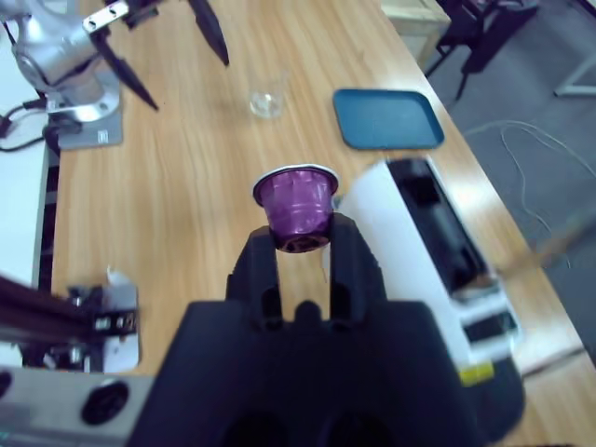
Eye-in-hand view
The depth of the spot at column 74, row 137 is 468 mm.
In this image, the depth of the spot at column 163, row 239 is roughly 426 mm.
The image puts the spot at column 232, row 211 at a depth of 464 mm.
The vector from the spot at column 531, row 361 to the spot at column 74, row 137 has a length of 855 mm.
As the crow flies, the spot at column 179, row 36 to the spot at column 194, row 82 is 155 mm.
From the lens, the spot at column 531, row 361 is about 445 mm away.
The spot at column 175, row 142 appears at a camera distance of 503 mm.
